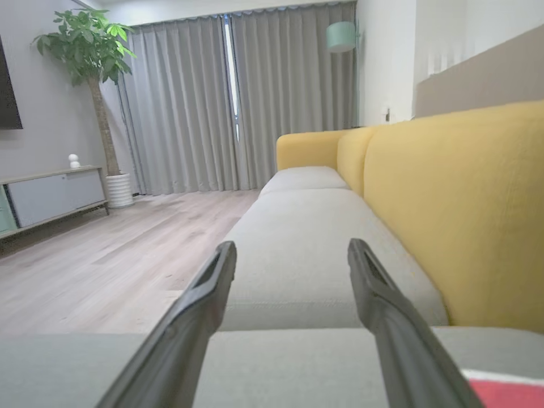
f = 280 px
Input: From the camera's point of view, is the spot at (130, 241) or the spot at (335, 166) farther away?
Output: spot at (335, 166)
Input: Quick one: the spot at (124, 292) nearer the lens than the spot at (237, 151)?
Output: Yep.
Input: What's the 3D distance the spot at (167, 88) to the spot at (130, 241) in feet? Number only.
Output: 7.5
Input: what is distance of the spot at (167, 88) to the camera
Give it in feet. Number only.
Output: 11.6
